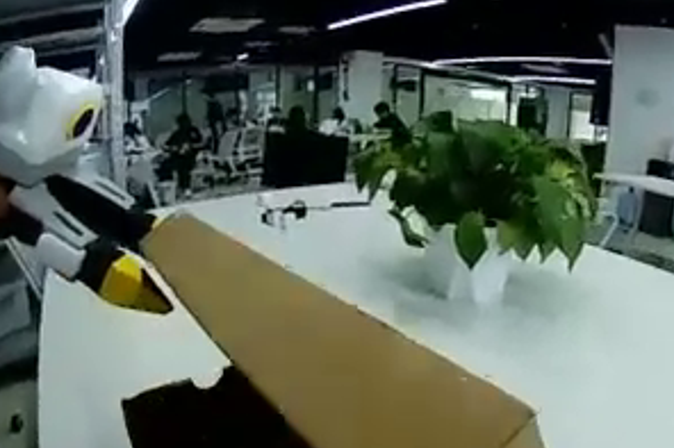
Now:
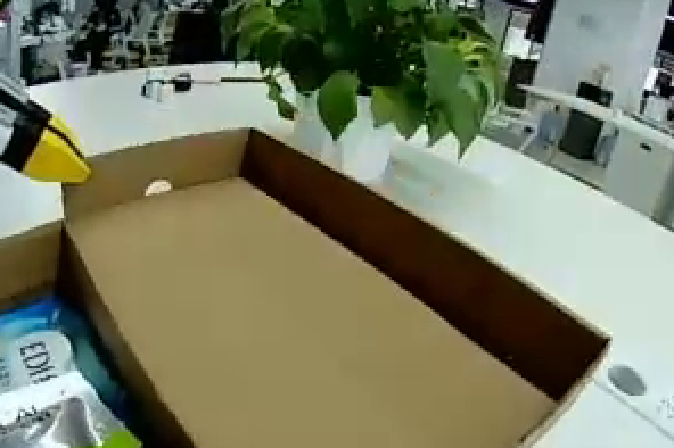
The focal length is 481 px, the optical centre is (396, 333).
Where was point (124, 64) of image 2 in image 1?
[212, 183]
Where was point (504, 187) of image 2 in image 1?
[605, 290]
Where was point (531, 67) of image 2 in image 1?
[600, 150]
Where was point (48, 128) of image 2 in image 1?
moved
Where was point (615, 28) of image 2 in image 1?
[672, 98]
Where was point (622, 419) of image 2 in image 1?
out of view
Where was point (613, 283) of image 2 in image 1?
out of view
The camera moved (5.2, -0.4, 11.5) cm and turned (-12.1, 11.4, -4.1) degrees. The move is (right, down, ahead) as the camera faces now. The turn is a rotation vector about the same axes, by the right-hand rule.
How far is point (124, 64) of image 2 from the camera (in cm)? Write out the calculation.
Same point in image 1: (212, 183)
Lens distortion: too large to triangulate
Estimated depth ≈ 402.6 cm
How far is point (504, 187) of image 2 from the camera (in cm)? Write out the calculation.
Same point in image 1: (605, 290)
Lens distortion: too large to triangulate
Estimated depth ≈ 75.8 cm
